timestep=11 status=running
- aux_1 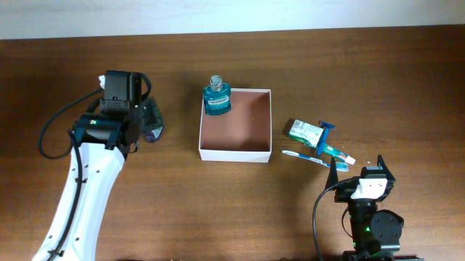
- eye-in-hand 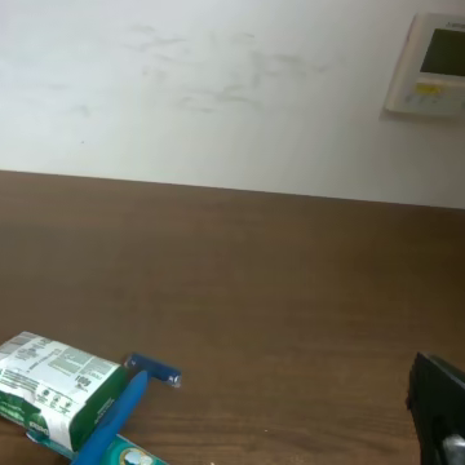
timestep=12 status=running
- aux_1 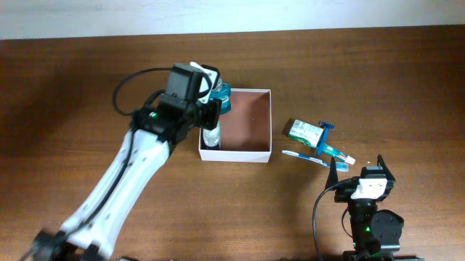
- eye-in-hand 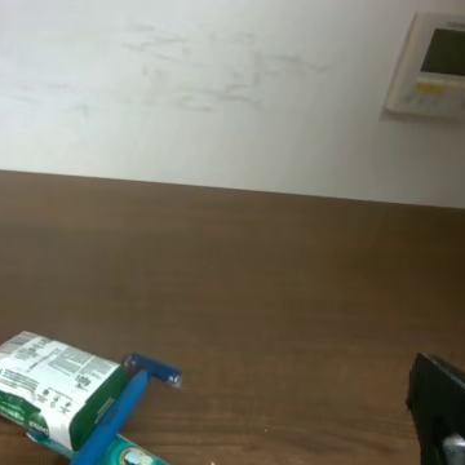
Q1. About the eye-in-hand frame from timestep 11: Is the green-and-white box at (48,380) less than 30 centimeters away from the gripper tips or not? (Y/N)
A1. Y

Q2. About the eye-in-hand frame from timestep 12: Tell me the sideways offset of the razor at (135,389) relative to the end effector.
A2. Left: 2.9 centimeters

